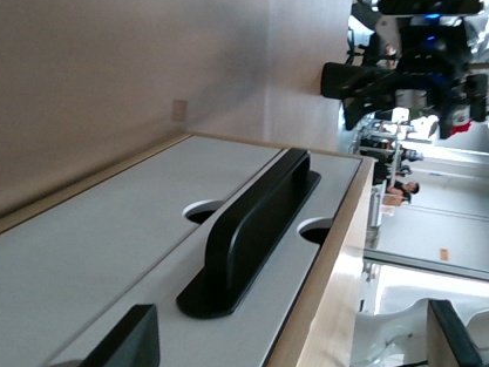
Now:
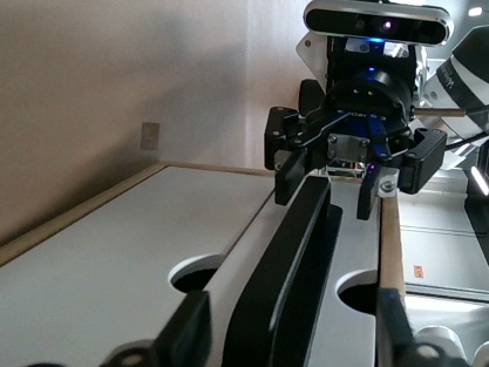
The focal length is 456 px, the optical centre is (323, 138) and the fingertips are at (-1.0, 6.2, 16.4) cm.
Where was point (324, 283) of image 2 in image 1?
[290, 222]
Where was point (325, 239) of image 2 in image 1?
[300, 195]
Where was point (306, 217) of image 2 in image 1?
[279, 174]
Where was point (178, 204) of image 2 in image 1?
[197, 165]
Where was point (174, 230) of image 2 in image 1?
[191, 183]
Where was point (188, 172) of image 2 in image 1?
[209, 142]
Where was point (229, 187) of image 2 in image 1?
[239, 154]
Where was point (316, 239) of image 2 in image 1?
[292, 193]
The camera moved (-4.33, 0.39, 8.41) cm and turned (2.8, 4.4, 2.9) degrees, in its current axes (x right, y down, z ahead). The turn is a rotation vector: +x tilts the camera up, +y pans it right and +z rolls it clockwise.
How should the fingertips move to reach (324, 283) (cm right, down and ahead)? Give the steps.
Same point in image 1: (290, 222)
Lens distortion: small
Without the rotation = (290, 222) rotated by (-2.8, -4.4, -2.9) degrees = (259, 249)
Shift in x = 259 − 324 = -65 px
Pixels from centre = 259 − 323 = -64 px
Depth = (focal length × move right − pixels from centre × move ahead) / shift = (456 × (-4.33) − (-64) × 8.41) / (-65) = (-1974.48 − (-538.24)) / (-65) = -1436.24 / (-65) = 22.1 cm
Right of the camera = (x − centre x) × depth / focal length = (324 − 323) × 22.1 / 456 = 0.0 cm
Down from the camera = (y − centre y) × depth / focal length = (283 − 138) × 22.1 / 456 = 7.0 cm
From the fingertips = (right, down, depth) − fingertips = (0.0, 7.0, 22.1) − (-1.0, 6.2, 16.4) = (1.0, 0.8, 5.7) cm
Between the fingers? no
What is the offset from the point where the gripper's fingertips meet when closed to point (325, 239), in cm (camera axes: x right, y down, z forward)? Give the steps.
Same point in image 1: (300, 195)
Lens distortion: small
Without the rotation = (300, 195) rotated by (-2.8, -4.4, -2.9) degrees = (268, 220)
Shift in x = 268 − 325 = -57 px
Pixels from centre = 268 − 323 = -55 px
Depth = (focal length × move right − pixels from centre × move ahead) / shift = (456 × (-4.33) − (-55) × 8.41) / (-57) = (-1974.48 − (-462.55)) / (-57) = -1511.93 / (-57) = 26.5 cm
Right of the camera = (x − centre x) × depth / focal length = (325 − 323) × 26.5 / 456 = 0.1 cm
Down from the camera = (y − centre y) × depth / focal length = (239 − 138) × 26.5 / 456 = 5.9 cm
From the fingertips = (right, down, depth) − fingertips = (0.1, 5.9, 26.5) − (-1.0, 6.2, 16.4) = (1.1, -0.3, 10.1) cm
Between the fingers? no
